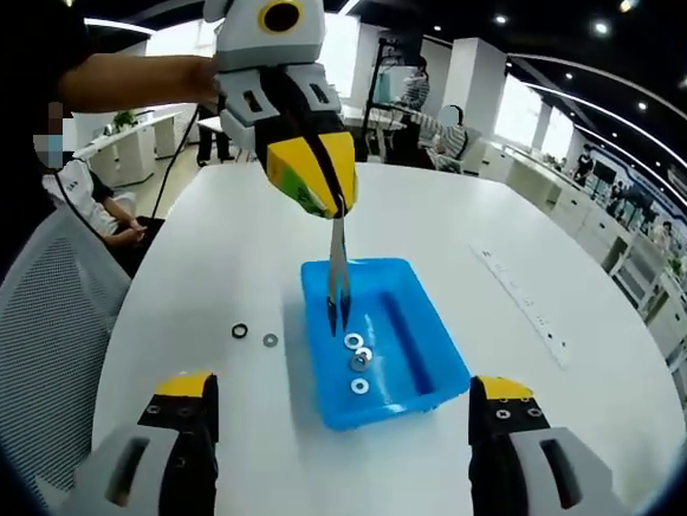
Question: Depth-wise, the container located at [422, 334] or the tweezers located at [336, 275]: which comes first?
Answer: The nearer one is the tweezers.

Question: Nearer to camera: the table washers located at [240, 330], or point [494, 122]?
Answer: It looks like the table washers located at [240, 330] is nearer.

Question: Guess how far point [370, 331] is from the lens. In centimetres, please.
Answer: I'd say 26.1 cm.

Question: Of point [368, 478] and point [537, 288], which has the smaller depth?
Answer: It's point [368, 478].

